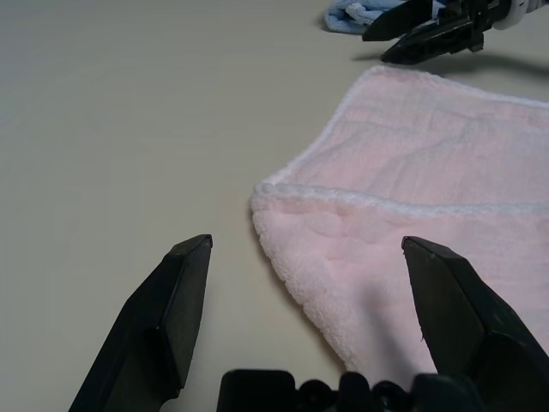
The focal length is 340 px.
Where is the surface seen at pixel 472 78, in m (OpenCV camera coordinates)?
(0.210, -0.138, 0.357)

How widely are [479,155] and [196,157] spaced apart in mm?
210

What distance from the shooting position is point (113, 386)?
61 millimetres

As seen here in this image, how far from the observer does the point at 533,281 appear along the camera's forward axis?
168 mm

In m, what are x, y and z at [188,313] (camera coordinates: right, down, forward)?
(-0.024, 0.029, 0.093)

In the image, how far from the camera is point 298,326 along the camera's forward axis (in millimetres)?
153

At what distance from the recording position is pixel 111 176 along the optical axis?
0.23 m

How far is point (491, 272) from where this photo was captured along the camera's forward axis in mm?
173

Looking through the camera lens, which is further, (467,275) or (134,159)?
(134,159)

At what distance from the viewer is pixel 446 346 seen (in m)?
0.09

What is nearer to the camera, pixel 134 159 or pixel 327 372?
pixel 327 372

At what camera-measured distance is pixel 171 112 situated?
11.88 inches

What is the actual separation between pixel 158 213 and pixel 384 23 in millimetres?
336

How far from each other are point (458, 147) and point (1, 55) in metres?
0.52

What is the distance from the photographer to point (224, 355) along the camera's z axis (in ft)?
0.47

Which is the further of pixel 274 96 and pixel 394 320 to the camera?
pixel 274 96

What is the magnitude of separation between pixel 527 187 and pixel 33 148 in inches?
14.14

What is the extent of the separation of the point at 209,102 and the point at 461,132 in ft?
0.73

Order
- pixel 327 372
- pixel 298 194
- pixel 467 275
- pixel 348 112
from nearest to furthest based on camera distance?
pixel 467 275 → pixel 327 372 → pixel 298 194 → pixel 348 112

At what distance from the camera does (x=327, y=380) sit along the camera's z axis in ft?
0.44

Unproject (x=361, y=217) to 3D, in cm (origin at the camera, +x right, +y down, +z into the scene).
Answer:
(5.1, 0.6, 19.9)

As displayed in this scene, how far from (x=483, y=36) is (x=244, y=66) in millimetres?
240

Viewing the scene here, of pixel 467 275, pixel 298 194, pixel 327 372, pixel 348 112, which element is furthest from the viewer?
pixel 348 112
